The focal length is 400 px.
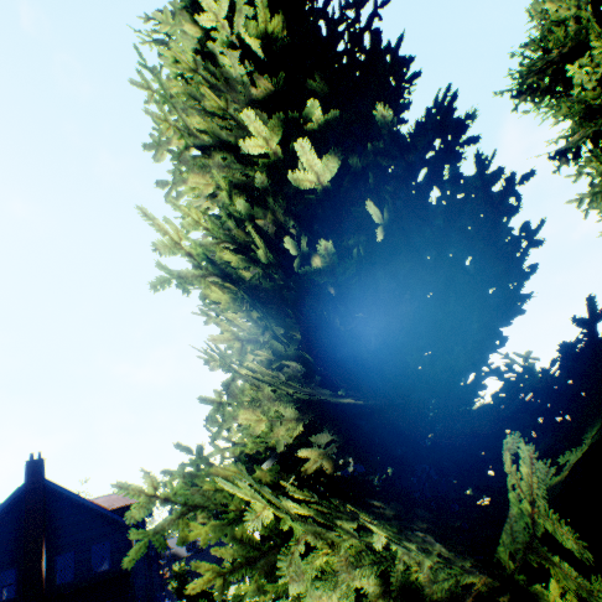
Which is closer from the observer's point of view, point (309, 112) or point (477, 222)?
point (477, 222)

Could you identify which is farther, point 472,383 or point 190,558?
point 190,558

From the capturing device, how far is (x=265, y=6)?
434 cm

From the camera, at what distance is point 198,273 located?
3.50m

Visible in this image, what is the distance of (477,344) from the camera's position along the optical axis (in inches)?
155

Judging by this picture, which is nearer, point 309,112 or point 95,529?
point 309,112

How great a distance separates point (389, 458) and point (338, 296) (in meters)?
1.51

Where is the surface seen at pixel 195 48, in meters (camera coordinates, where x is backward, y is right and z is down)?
(-6.21, -1.56, -3.70)

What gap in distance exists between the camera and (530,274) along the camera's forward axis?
11.7ft

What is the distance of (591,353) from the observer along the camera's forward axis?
9.22 feet

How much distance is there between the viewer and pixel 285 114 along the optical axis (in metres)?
4.37

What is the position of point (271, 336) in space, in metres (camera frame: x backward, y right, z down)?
(-3.59, -0.26, 0.33)

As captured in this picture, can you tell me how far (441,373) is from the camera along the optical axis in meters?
4.07

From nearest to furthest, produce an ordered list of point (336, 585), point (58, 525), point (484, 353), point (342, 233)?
point (336, 585) < point (342, 233) < point (484, 353) < point (58, 525)

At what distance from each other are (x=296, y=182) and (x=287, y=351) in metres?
1.36

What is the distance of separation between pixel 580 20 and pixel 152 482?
14.1 m

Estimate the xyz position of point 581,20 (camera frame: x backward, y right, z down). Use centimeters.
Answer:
(-1000, 665, -659)

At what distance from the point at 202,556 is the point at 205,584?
88366mm

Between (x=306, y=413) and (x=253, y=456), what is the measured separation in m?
1.36

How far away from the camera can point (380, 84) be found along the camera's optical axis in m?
4.17

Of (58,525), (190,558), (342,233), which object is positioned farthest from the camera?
(190,558)

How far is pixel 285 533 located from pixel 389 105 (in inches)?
203

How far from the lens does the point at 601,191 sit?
9.25m
